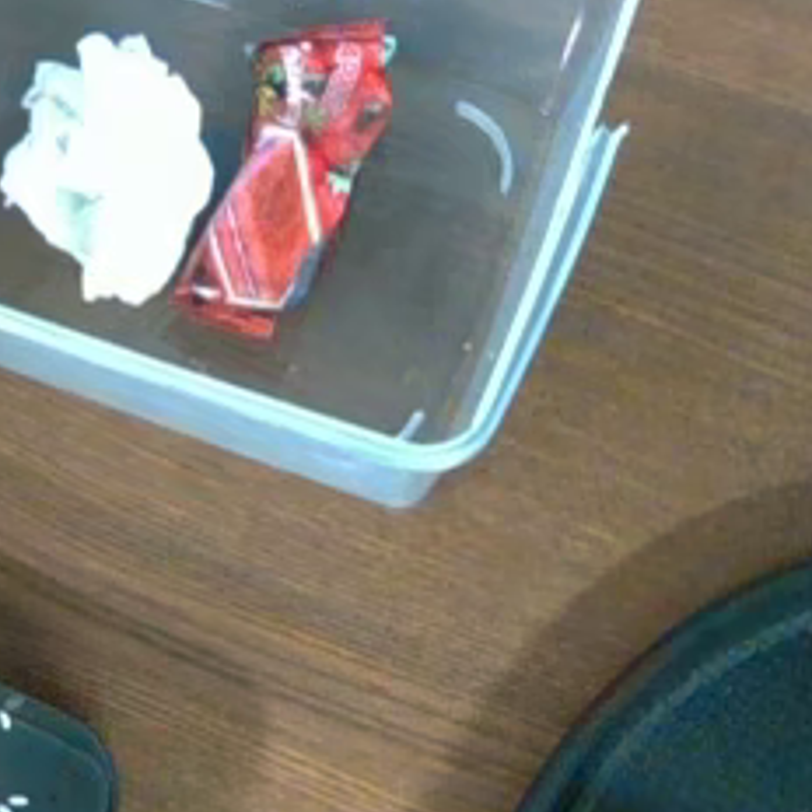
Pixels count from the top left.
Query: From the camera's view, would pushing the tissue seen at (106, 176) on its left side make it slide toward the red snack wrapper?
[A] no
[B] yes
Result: B
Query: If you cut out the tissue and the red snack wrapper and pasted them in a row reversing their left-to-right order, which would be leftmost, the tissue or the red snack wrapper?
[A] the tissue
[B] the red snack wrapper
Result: B
